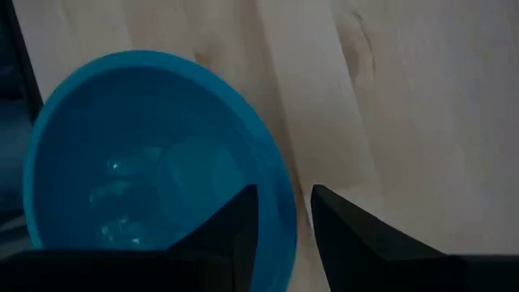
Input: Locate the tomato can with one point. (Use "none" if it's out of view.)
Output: none
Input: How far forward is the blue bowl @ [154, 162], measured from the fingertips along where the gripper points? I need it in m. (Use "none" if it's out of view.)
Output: about 0.065 meters
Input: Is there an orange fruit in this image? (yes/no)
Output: no
